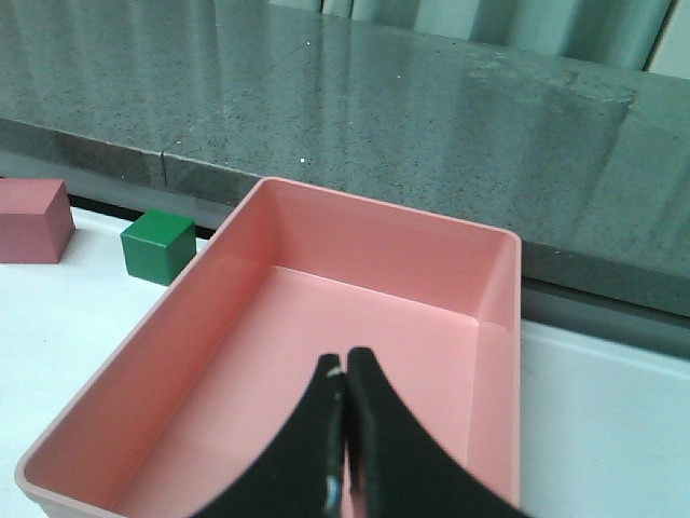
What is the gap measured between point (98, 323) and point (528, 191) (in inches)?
16.87

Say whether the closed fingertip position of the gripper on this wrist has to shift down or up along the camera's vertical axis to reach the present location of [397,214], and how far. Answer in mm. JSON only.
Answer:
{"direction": "up", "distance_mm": 61}

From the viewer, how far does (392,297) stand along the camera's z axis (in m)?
0.526

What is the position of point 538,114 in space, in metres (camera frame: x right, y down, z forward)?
(0.264, -0.176, 0.715)

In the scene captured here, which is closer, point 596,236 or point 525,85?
point 596,236

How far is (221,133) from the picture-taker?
0.569 m

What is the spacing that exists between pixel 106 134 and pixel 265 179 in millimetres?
180

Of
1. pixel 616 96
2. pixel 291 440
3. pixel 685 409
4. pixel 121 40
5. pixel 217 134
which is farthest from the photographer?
pixel 616 96

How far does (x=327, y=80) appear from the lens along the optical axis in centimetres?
73.0

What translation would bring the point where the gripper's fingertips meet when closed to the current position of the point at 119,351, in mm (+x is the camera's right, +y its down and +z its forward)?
(-135, 30, 201)

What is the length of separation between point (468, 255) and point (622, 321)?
162 millimetres

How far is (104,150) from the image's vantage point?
0.532 meters

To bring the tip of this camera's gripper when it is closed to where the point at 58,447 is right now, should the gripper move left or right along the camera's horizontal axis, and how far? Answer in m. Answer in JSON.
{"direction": "left", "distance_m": 0.150}

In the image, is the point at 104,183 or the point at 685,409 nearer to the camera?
the point at 685,409

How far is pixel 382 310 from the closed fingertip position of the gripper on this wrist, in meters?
0.397

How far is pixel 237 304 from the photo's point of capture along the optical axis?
0.478 meters

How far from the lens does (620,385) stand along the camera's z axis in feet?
1.552

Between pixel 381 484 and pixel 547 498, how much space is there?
14.79 inches

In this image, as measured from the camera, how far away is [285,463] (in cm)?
7.3

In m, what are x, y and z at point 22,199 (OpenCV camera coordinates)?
(-0.298, -0.044, 0.499)

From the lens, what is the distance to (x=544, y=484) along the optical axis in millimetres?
391

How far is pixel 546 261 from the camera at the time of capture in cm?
47.7

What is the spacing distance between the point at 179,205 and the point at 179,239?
0.071 meters

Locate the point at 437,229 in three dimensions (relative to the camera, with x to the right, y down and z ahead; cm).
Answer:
(8.5, -1.5, 47.3)

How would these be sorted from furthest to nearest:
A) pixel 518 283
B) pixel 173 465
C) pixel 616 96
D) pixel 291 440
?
1. pixel 616 96
2. pixel 518 283
3. pixel 173 465
4. pixel 291 440

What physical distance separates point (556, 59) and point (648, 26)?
0.560ft

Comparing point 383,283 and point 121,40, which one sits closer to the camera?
point 383,283
